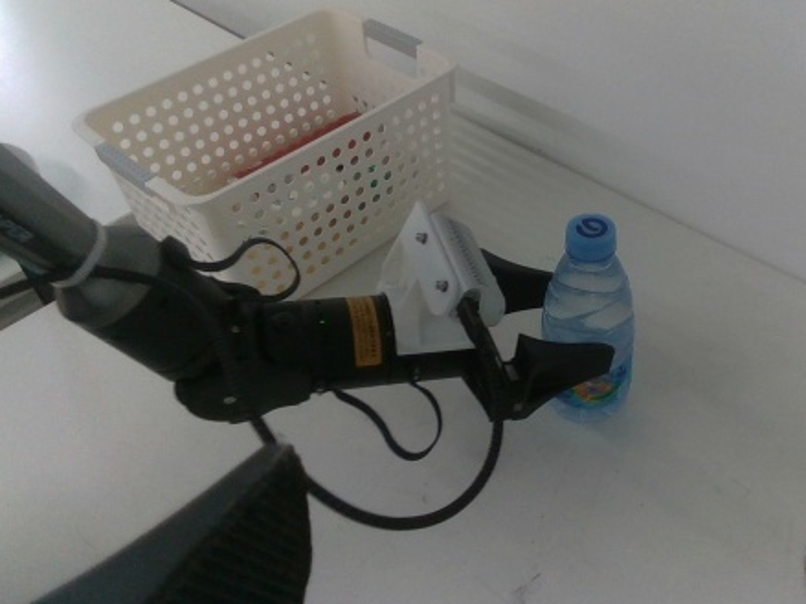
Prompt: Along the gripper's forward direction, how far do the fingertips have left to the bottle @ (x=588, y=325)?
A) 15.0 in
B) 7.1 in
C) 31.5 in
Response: A

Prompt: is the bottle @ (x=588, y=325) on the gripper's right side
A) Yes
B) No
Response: A

